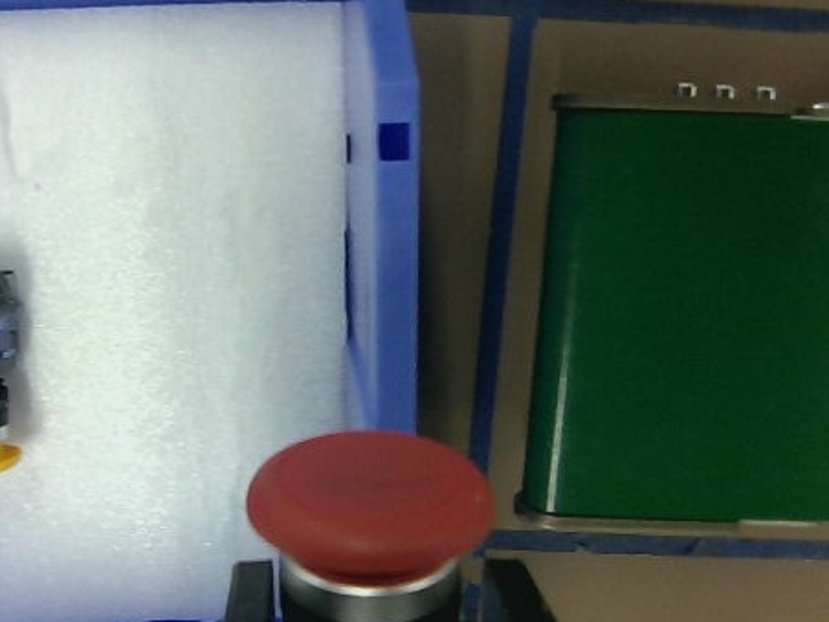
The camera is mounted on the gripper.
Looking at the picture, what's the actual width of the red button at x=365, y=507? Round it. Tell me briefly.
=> Just about 0.04 m.
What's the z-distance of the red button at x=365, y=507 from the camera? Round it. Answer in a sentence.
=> I'd estimate 0.14 m.
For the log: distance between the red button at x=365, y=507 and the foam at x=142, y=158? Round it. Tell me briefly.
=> About 0.22 m apart.
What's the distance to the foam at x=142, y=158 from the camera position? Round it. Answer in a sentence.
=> The camera is 0.33 m from the foam at x=142, y=158.
